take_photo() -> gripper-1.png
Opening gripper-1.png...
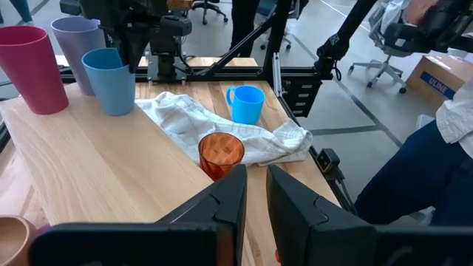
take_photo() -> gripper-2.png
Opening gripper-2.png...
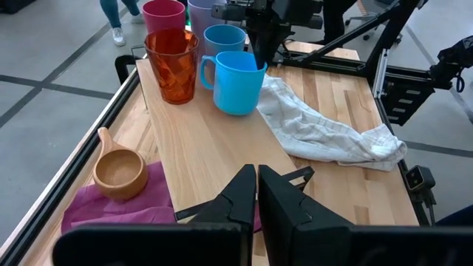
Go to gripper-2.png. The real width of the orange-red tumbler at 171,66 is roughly 7 cm.
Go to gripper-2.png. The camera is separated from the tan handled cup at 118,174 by 49 cm.
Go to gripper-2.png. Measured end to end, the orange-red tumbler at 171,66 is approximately 13 cm.
